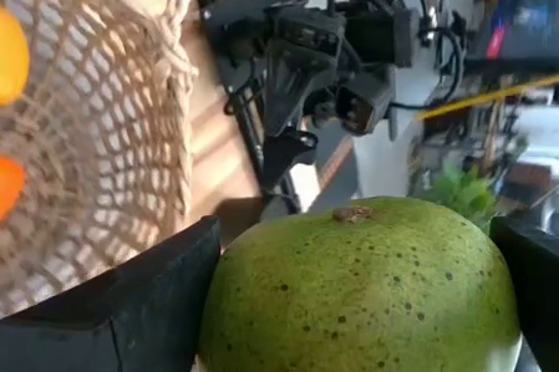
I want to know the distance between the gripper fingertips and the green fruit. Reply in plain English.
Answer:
The distance separating the green fruit from the fingertips is 35mm.
